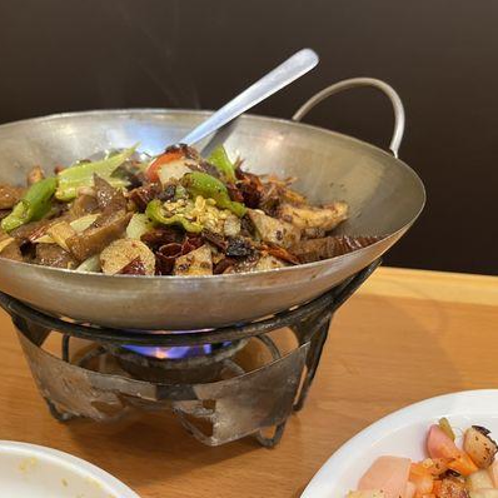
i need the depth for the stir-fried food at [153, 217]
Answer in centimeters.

Depth: 46.3cm.

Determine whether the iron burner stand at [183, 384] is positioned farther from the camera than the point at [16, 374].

No

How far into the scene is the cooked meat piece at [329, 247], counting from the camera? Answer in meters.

0.461m, roughly.

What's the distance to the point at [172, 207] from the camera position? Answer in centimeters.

Approximately 46.6cm.

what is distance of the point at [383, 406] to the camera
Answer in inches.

Close to 20.1in.

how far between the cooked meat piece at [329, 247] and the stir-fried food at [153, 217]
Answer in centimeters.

About 9.3cm.

